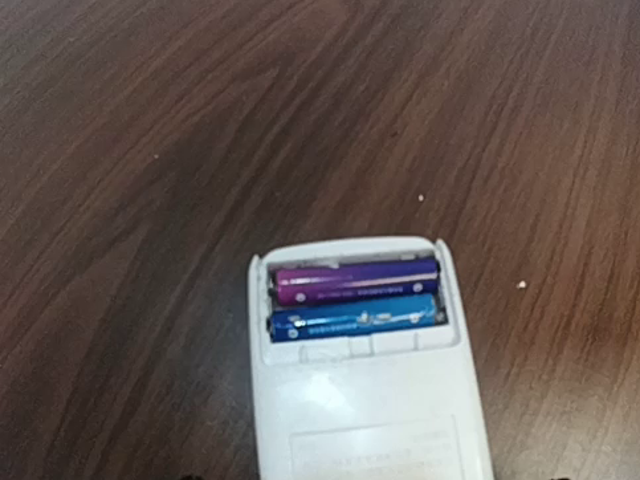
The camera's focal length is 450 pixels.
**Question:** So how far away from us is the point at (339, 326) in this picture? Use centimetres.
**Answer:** 10.6 cm

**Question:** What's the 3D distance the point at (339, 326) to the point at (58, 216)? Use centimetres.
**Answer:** 11.2 cm

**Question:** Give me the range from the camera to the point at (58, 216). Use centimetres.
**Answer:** 14.5 cm

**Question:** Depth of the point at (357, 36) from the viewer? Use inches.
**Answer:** 7.2 in

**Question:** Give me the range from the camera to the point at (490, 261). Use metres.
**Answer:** 0.129 m

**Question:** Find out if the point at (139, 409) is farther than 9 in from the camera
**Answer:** no

